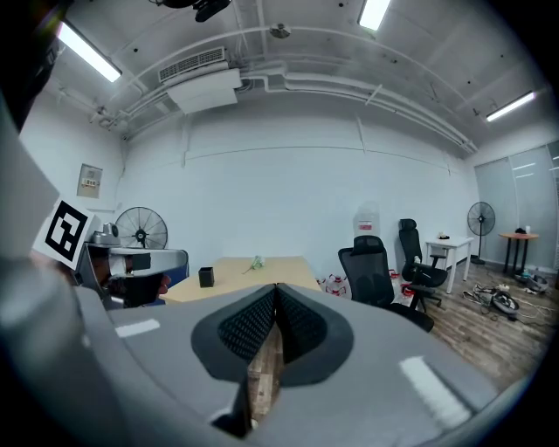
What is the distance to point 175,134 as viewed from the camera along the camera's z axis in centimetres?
185.9

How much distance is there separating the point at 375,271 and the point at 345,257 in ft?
1.17

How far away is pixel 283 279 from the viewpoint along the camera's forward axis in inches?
39.74

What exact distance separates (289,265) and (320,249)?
578mm

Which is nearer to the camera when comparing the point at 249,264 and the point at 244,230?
the point at 249,264

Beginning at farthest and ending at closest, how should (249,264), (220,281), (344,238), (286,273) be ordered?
(344,238)
(249,264)
(286,273)
(220,281)

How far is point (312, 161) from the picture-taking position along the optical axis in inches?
69.15

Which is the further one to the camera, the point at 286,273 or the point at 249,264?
the point at 249,264

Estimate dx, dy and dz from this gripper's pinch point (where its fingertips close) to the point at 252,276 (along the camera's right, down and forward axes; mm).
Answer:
(-207, 453, 981)

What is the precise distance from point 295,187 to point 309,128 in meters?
0.99

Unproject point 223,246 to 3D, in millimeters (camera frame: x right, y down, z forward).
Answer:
(-753, 393, 1740)

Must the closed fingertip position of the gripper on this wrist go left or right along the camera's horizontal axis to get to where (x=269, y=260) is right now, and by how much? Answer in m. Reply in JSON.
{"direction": "left", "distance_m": 0.090}

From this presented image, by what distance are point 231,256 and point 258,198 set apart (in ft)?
2.87

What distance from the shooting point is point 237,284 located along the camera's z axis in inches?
36.56

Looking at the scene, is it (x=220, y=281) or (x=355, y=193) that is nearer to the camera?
(x=220, y=281)

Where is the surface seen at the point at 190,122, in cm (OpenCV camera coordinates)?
(-159.9, -177.2, 186.7)

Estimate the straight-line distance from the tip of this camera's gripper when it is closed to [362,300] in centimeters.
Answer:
144.0

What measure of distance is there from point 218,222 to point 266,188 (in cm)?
81.9

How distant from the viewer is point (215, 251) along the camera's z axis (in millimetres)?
1741

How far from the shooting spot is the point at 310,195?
173.4 cm

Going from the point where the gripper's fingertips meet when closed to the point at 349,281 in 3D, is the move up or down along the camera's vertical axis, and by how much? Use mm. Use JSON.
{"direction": "down", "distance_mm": 558}

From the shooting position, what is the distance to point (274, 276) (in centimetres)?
108.5

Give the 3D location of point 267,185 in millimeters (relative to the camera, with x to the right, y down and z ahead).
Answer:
(-131, -446, 1760)

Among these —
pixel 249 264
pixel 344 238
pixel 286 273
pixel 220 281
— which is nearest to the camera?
pixel 220 281

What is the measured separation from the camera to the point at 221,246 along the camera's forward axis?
1.74 m

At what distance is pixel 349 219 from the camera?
1.70m

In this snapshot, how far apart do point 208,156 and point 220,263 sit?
1.58 m
